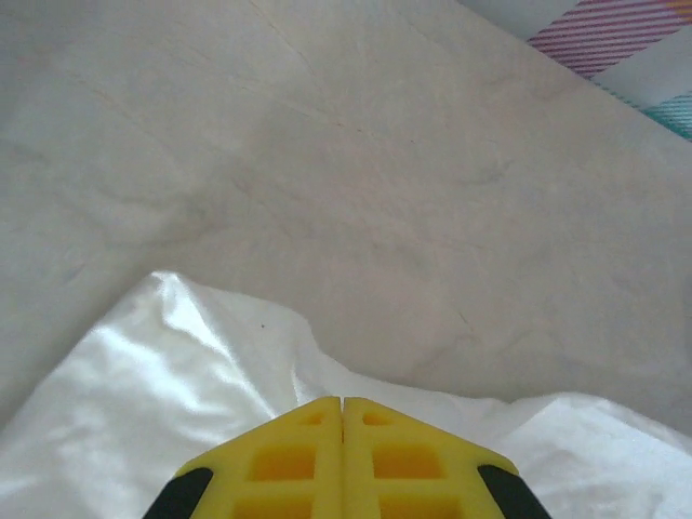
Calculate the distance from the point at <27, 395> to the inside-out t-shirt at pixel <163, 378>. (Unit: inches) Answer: 2.5 in
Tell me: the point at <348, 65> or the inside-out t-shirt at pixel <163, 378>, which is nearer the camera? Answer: the inside-out t-shirt at pixel <163, 378>
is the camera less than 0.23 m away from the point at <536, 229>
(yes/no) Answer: no
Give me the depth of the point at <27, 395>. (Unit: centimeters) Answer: 21.3 cm
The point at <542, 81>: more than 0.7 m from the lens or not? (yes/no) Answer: no
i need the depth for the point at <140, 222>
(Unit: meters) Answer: 0.240 m
